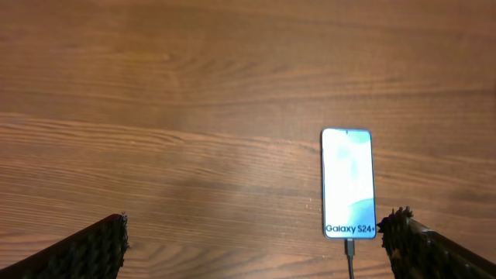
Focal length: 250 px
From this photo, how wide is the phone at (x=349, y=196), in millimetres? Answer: 74 mm wide.
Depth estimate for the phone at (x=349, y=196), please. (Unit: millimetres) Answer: The phone at (x=349, y=196) sits about 361 mm away.
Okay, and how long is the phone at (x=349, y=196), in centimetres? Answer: Maybe 15.7 cm.
